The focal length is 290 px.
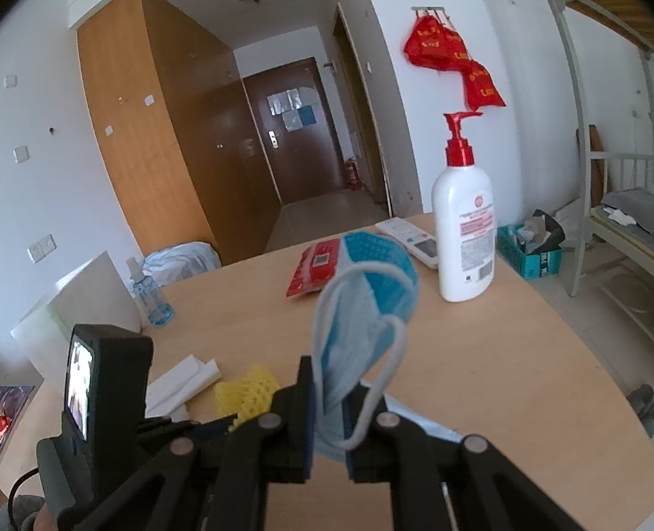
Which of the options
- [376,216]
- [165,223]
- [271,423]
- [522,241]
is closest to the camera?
[271,423]

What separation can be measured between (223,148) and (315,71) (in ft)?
6.929

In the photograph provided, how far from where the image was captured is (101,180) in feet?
4.445

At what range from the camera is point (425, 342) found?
258mm

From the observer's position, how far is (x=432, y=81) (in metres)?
1.227

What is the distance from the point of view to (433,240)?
0.398m

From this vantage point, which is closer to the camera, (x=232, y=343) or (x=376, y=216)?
(x=232, y=343)

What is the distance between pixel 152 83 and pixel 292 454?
1927 mm

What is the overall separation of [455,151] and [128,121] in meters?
1.897

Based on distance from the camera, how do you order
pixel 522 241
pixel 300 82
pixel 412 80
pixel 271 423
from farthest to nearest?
pixel 300 82 > pixel 522 241 > pixel 412 80 > pixel 271 423

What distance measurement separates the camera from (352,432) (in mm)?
71

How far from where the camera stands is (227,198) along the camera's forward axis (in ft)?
6.724

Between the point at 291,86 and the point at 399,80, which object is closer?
the point at 399,80

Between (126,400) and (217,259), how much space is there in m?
1.726

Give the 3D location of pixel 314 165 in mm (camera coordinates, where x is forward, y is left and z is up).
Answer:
(3868, 172, 1412)

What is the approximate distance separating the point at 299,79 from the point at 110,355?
4139mm

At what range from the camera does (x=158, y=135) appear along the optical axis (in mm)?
1377

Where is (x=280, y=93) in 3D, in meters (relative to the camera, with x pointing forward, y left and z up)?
(3.384, 0.627, 2.372)

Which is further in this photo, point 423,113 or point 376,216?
point 376,216

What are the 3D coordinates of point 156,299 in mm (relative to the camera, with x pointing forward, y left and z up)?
(423, 289, -52)

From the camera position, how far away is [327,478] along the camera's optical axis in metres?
0.163

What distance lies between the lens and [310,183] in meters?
3.983

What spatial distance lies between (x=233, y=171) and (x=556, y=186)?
8.311ft
